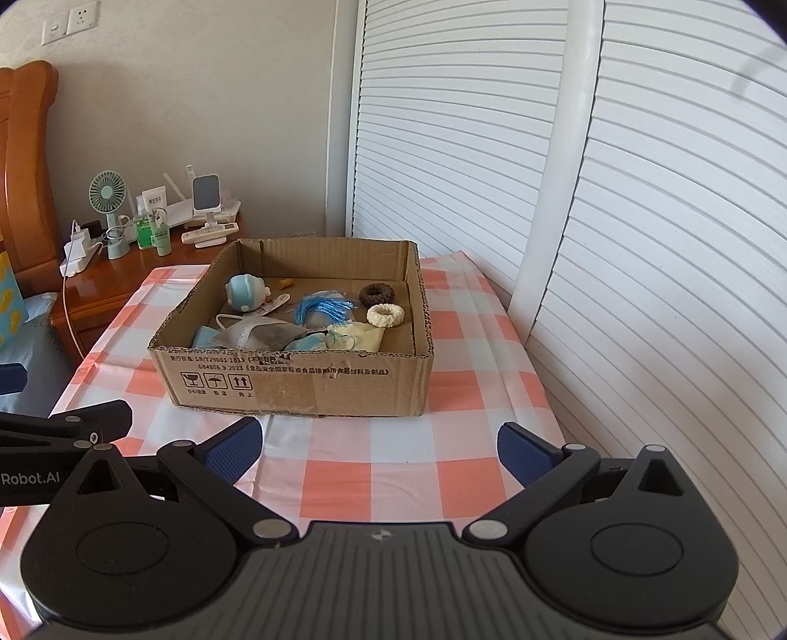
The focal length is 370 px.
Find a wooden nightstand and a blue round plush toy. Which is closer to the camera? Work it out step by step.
Wooden nightstand: pixel (99, 280), depth ~ 62.3 cm
Blue round plush toy: pixel (245, 291), depth ~ 41.2 cm
Comparison: 41.2 < 62.3
Answer: blue round plush toy
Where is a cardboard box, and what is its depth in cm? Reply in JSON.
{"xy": [305, 381], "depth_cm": 30.4}
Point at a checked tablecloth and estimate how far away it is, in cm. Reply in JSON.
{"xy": [471, 355], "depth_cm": 41.5}
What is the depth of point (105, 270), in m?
0.66
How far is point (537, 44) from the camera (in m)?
0.34
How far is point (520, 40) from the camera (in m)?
0.37
